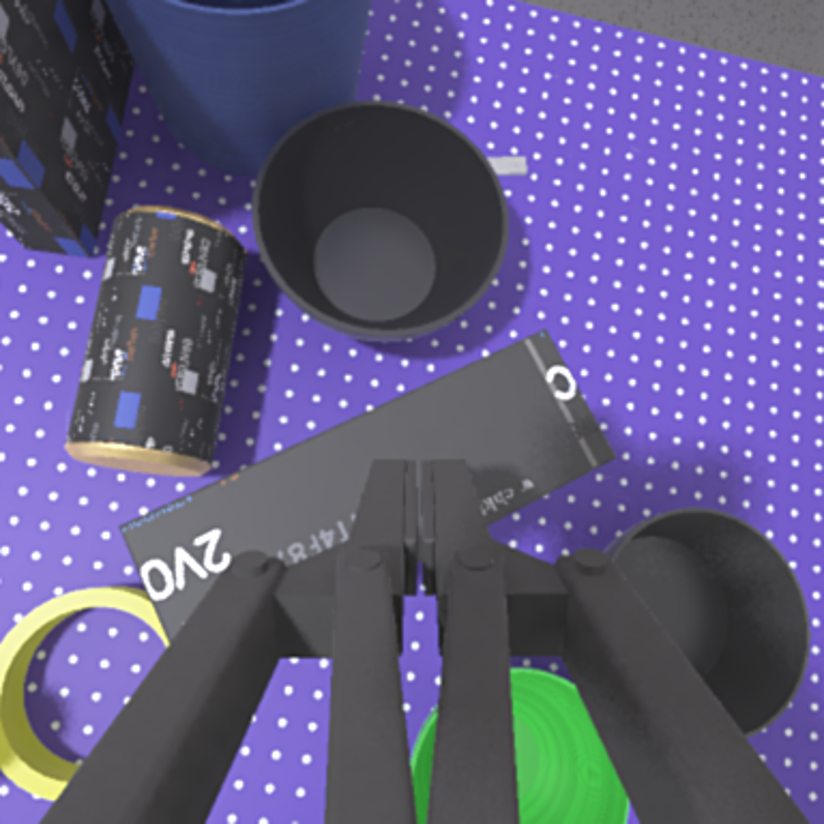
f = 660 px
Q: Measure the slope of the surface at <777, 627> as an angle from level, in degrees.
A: 79
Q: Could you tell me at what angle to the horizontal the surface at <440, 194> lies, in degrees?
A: 61
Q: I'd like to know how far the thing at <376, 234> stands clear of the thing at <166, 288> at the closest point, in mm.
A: 11
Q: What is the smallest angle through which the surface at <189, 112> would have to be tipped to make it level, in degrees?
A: 86
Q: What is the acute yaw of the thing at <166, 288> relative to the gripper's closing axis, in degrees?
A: 84
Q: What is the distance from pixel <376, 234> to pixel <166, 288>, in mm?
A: 133
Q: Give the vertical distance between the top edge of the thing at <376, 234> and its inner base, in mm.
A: 58
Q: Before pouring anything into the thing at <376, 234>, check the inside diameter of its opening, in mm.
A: 122
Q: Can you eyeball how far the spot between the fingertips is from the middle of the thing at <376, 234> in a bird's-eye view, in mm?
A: 153
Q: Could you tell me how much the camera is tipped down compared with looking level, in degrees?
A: 76
